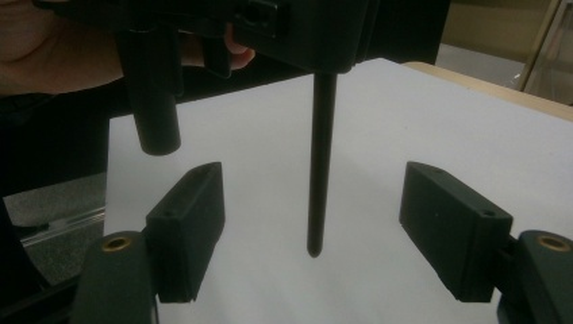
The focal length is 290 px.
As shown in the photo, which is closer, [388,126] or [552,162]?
[552,162]

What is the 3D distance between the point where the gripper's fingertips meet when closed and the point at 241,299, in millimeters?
119

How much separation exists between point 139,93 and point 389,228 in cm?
19.7

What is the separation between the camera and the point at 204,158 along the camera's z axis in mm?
328

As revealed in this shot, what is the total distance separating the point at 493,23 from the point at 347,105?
142.1 cm

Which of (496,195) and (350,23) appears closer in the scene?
(350,23)

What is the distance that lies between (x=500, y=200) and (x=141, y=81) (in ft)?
0.929

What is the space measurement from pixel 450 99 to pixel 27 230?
148.8cm

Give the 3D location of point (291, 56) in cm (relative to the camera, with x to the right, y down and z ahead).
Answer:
(0.1, -3.1, 8.6)

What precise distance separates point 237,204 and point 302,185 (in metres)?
0.063

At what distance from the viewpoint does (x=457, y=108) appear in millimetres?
383

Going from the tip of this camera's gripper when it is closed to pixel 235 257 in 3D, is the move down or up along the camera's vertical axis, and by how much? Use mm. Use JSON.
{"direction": "down", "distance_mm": 64}

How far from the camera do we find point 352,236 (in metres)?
0.223

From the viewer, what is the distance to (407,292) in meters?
0.184

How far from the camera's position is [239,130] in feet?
1.225

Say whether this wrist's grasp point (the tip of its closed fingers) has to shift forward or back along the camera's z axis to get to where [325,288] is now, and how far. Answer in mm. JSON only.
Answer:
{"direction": "forward", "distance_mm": 78}

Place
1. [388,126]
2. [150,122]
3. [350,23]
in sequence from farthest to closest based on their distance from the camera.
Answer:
1. [388,126]
2. [150,122]
3. [350,23]

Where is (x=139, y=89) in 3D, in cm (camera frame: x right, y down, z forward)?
(-8.3, -4.1, 16.6)

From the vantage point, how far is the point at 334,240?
8.74 inches

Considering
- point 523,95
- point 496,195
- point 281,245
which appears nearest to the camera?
point 281,245

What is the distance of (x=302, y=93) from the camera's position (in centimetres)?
45.3

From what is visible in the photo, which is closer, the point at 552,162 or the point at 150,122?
the point at 150,122

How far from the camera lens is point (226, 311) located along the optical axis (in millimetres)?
184

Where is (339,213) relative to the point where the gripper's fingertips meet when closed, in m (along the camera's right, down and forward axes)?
(0.036, 0.037, 0.132)

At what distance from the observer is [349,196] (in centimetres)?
26.1

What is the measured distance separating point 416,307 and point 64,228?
1.340 m

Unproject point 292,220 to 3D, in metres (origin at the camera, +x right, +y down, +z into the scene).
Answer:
(0.005, 0.048, 0.242)
